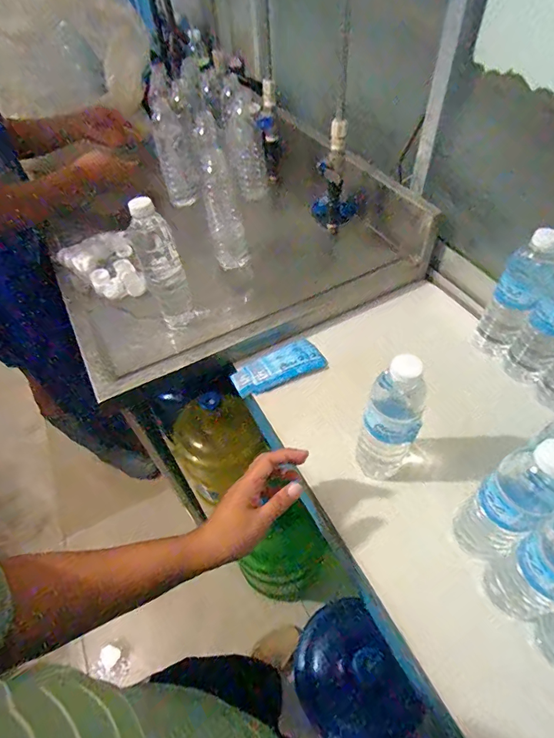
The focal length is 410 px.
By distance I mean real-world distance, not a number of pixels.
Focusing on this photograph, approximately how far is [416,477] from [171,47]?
1425 mm

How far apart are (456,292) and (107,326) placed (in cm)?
62.7

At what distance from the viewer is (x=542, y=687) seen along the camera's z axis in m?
0.400

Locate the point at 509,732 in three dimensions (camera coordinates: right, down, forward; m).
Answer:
(0.223, 0.349, 0.391)

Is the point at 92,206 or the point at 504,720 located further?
the point at 92,206

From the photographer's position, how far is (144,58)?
1.184 m

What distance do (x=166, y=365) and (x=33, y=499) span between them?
1175 mm

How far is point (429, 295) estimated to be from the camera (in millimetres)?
752

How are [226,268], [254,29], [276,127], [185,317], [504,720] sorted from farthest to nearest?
1. [254,29]
2. [276,127]
3. [226,268]
4. [185,317]
5. [504,720]

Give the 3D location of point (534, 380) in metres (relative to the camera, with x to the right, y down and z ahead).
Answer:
(0.382, 0.017, 0.604)

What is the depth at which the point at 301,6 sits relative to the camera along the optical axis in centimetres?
77.7

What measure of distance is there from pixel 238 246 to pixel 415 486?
0.511m

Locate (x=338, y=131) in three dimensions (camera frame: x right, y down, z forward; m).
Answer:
(0.104, -0.402, 0.691)

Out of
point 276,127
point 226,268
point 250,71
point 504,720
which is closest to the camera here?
point 504,720

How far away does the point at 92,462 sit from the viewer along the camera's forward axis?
152.8 cm

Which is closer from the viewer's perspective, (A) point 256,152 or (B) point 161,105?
(B) point 161,105

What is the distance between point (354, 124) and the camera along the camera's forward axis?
691 millimetres

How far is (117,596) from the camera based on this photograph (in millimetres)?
379

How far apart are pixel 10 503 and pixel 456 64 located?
5.617ft

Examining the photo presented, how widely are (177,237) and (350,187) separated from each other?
1.087 ft

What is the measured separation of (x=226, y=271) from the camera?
762mm

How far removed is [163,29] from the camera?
49.18 inches

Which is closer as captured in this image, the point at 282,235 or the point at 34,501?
the point at 282,235
